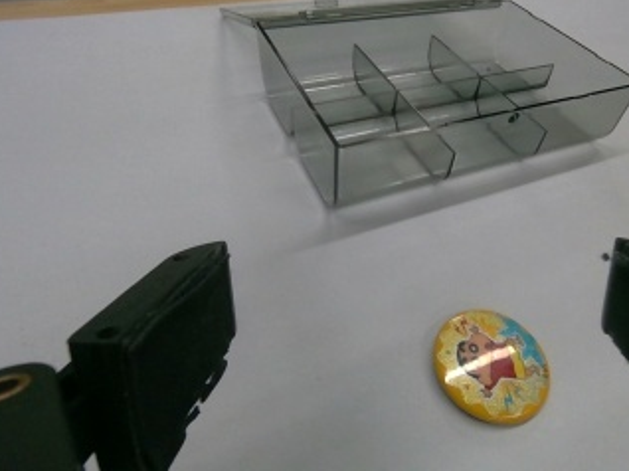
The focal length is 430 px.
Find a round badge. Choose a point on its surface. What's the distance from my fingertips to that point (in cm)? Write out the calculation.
Where the fingertips would meet: at (410, 262), depth ≈ 11.4 cm
Round badge: at (491, 367), depth ≈ 15.8 cm
Ahead = object depth − fingertip depth = 15.8 − 11.4 = 4.4 cm
Right of the fingertips ≈ 3.4 cm
Down from the fingertips ≈ 4.2 cm
Distance = √(ahead² + right² + down²) = √(4.4² + 3.4² + 4.2²) = 7.0 cm
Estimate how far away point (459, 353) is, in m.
0.161
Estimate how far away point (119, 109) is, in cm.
25.0
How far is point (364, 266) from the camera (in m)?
0.190
